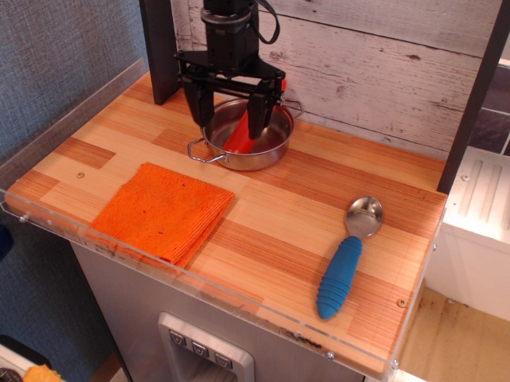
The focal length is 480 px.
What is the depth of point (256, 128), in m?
0.430
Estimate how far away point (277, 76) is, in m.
0.397
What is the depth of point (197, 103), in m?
0.439
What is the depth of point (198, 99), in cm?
43.9
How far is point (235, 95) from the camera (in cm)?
42.7
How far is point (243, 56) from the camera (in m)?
0.405
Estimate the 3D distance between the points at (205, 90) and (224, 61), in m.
0.052
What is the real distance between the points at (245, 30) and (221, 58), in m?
0.030
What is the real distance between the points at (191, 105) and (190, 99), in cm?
0.7
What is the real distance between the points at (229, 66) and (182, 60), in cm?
5.0
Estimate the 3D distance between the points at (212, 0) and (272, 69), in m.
0.074
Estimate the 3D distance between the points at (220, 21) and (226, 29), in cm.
1.1
